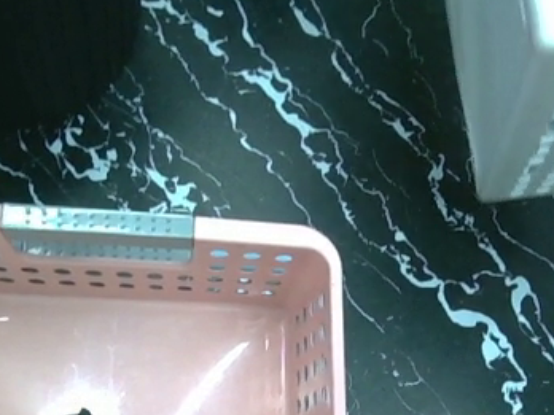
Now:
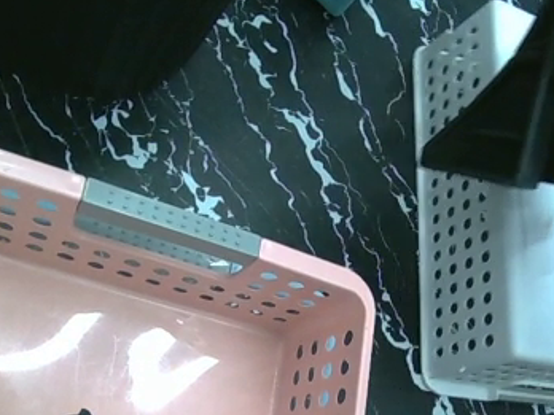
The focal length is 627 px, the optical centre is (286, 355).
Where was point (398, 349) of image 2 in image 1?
[426, 288]
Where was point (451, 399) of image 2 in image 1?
[502, 329]
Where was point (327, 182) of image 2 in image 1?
[306, 132]
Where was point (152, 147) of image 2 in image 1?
[111, 154]
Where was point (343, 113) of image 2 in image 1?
[310, 53]
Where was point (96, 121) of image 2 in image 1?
[51, 147]
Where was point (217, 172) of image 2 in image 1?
[183, 159]
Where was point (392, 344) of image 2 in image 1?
[417, 285]
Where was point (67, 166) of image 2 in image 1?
[30, 198]
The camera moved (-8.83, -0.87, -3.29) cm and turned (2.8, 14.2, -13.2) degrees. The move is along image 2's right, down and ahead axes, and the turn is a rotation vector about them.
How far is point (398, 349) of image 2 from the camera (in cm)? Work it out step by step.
Match in image 1: (426, 288)
Lens distortion: small
Without the rotation = (426, 288) rotated by (-2.8, -14.2, 13.2) degrees = (277, 335)
Parallax in x = 277 - 398 = -121 px
Pixels from centre = 277 - 286 = -9 px
Depth = (focal length * move right - pixels from centre * move ahead) / parallax = (627 * (-8.83) - (-9) * (-3.29)) / (-121) = (-5536.41 - 29.61) / (-121) = -5566.02 / (-121) = 46.0 cm
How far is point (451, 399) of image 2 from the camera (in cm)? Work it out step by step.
Match in image 1: (502, 329)
Lens distortion: small
Without the rotation = (502, 329) rotated by (-2.8, -14.2, 13.2) degrees = (337, 390)
Parallax in x = 337 - 451 = -114 px
Pixels from centre = 337 - 286 = 51 px
Depth = (focal length * move right - pixels from centre * move ahead) / parallax = (627 * (-8.83) - 51 * (-3.29)) / (-114) = (-5536.41 - (-167.79)) / (-114) = -5368.62 / (-114) = 47.1 cm
